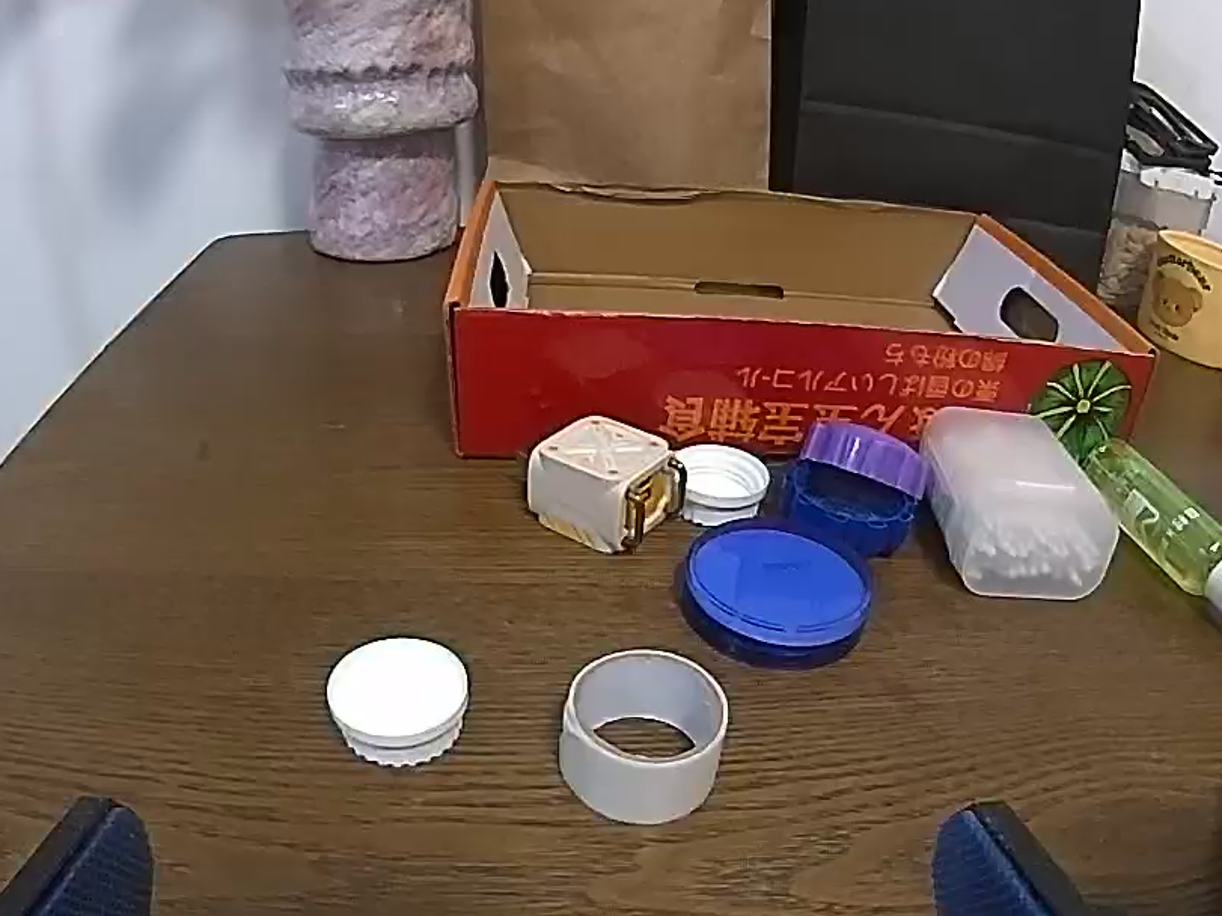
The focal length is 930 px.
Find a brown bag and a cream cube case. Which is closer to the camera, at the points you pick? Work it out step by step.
Brown bag: pixel (623, 32), depth ≈ 56.1 cm
Cream cube case: pixel (603, 484), depth ≈ 32.8 cm
Comparison: 32.8 < 56.1
Answer: cream cube case
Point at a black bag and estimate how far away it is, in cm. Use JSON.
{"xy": [962, 47], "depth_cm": 50.8}
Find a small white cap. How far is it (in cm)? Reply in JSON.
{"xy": [724, 479], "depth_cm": 35.7}
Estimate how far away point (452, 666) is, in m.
0.27
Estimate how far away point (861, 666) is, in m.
0.29
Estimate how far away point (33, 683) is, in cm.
27.9
